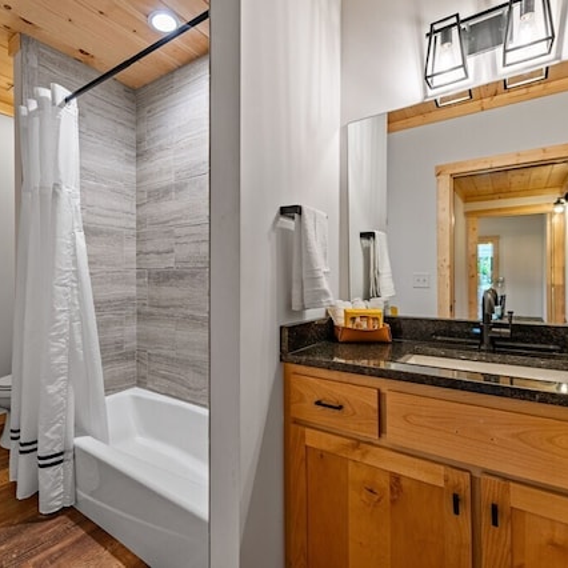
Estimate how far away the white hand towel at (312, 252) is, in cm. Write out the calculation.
Edge pixels: (309, 207), (313, 309)
True span ≈ 35.9 cm
Span in the image = √((313 − 309)² + (309 − 207)²) = 102 px
Focal length ≈ 370 px
Depth = focal length × true span ÷ span in the image = 370 × 35.9 ÷ 102 = 130.2 cm
